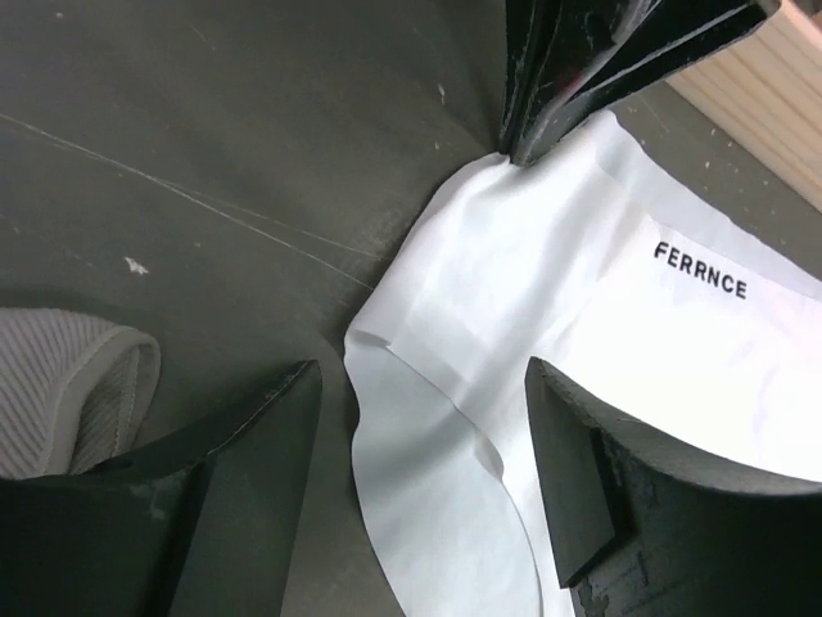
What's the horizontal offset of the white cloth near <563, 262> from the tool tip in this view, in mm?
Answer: Estimate: 54 millimeters right.
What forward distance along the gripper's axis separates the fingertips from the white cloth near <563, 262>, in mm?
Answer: 55 millimeters ahead.
